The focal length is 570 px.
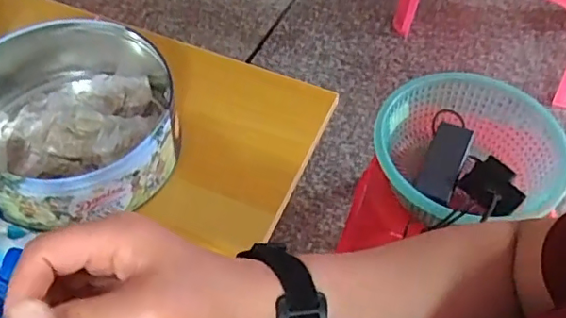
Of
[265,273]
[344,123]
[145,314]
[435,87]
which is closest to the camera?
[145,314]

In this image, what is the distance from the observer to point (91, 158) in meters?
0.477

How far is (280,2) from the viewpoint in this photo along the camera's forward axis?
1.350 meters

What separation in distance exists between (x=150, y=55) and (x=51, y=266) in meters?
0.306

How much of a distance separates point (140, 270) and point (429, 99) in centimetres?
59.8

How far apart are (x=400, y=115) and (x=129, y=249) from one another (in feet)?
1.835

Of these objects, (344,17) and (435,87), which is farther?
(344,17)

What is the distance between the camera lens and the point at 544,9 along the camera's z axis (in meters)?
1.324

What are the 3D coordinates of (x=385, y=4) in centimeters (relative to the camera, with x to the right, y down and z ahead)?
(24.3, -36.8, 134.0)

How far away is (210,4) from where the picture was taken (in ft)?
4.411

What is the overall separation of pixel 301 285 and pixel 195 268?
65 mm

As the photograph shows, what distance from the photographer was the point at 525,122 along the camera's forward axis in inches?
29.92

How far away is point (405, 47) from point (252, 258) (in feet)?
3.320

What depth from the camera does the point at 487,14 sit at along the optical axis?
134.6 centimetres

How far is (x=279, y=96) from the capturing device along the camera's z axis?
561 millimetres

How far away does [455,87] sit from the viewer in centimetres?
77.8

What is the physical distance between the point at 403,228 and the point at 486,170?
126 mm

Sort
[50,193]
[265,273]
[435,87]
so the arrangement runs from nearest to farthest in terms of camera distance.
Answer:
[265,273] < [50,193] < [435,87]

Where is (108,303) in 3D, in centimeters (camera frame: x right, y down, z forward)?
(-8.3, 6.8, 26.9)

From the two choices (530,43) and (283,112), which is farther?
(530,43)

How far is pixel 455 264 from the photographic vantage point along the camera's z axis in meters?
0.376

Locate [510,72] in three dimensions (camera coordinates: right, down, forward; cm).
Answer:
(48.8, -18.7, 122.4)
